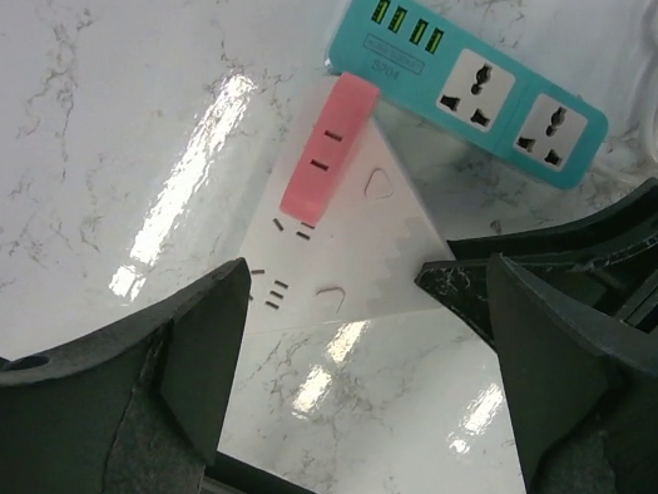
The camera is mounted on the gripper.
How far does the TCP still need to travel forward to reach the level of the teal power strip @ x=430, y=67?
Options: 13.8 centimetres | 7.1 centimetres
13.8 centimetres
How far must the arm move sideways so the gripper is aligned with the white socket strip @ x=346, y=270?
Left by 1.1 centimetres
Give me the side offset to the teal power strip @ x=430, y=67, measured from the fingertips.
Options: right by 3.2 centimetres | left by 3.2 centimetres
right by 3.2 centimetres
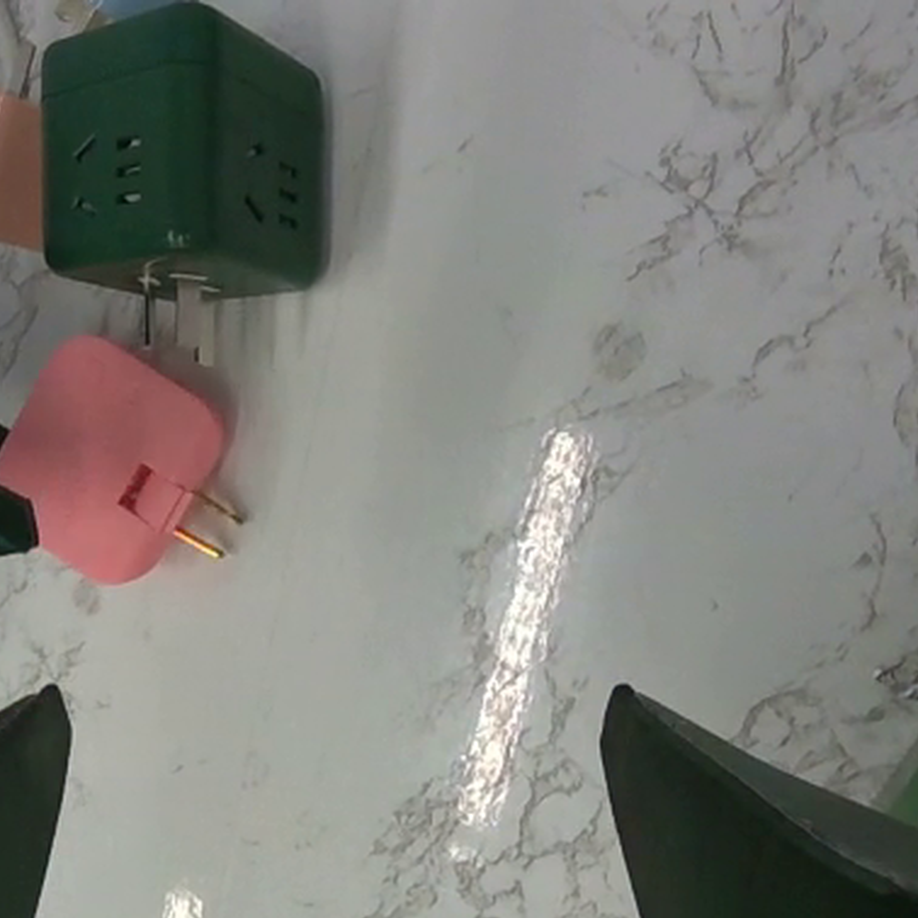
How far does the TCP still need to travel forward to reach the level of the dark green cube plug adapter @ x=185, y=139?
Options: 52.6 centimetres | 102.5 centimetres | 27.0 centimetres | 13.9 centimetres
13.9 centimetres
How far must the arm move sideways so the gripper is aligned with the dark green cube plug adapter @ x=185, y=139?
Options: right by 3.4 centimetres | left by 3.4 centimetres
left by 3.4 centimetres
